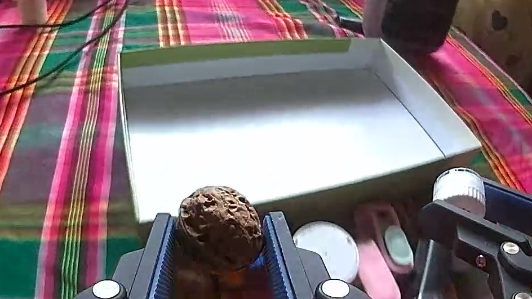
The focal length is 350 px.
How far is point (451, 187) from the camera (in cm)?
12.9
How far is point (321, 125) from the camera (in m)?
0.25
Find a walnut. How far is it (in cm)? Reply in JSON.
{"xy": [220, 225], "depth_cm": 10.4}
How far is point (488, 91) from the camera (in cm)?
33.4
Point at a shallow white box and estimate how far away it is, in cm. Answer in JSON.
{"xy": [314, 129], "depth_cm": 25.1}
